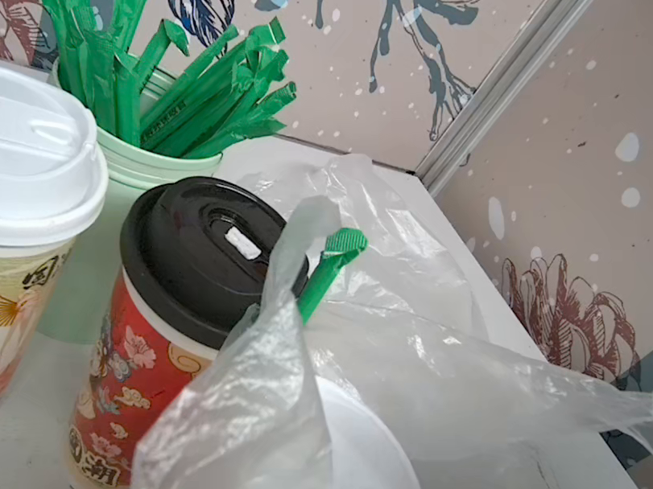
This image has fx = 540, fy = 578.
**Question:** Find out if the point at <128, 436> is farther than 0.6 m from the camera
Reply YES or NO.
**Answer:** NO.

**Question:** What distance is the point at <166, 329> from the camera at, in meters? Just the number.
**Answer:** 0.207

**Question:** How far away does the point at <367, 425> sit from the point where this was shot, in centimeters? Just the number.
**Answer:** 19.8

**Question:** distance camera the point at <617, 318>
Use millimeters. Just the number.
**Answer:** 738

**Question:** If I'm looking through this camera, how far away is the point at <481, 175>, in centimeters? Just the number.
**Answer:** 93.1

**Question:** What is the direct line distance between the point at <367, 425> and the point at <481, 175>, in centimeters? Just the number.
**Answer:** 78.7

